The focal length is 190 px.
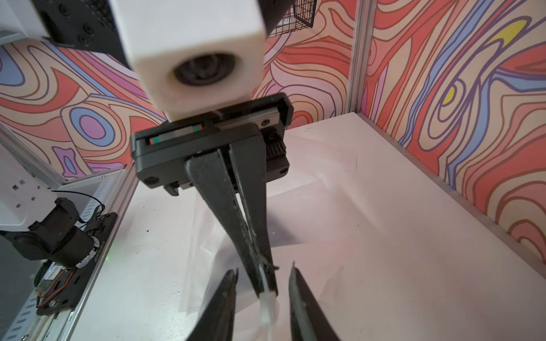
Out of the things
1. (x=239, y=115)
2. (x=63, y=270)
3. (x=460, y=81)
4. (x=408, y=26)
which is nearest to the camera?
(x=239, y=115)

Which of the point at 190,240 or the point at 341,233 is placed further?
the point at 190,240

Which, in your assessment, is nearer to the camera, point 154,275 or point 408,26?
point 154,275

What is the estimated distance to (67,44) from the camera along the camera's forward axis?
15.2 centimetres

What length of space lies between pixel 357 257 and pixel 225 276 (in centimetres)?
30.0

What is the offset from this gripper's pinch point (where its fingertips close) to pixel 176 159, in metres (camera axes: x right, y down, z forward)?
(-0.051, -0.056, 0.015)

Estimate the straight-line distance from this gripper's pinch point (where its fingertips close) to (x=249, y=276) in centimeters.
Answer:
1.3

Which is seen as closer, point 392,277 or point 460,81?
point 392,277

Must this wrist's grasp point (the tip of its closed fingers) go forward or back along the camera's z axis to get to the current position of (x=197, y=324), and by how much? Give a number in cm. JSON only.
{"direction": "back", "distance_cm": 3.2}

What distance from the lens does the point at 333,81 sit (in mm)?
610

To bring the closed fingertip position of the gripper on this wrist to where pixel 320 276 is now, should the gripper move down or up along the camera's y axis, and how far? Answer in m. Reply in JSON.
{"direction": "down", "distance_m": 0.108}

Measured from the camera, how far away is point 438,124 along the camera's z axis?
400 millimetres

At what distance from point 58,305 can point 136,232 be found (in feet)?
0.510

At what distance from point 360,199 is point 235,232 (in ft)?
1.177

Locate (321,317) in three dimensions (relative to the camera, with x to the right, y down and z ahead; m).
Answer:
(0.020, 0.046, 0.064)

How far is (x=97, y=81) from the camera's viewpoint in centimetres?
49.3

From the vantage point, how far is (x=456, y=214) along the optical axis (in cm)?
33.9

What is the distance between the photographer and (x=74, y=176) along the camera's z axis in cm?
63.5

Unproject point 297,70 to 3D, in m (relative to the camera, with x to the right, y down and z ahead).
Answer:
(0.102, -0.278, 0.574)

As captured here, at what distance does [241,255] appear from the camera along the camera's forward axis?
0.344 feet

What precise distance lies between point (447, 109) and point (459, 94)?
3.1 centimetres

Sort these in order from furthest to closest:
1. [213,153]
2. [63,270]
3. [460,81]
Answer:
[63,270]
[460,81]
[213,153]

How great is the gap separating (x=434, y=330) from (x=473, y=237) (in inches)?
6.49

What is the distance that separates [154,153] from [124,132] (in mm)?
601

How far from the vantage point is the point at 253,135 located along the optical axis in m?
0.119

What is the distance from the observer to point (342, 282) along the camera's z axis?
295 millimetres

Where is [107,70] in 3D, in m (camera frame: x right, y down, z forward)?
(-0.395, -0.237, 0.484)
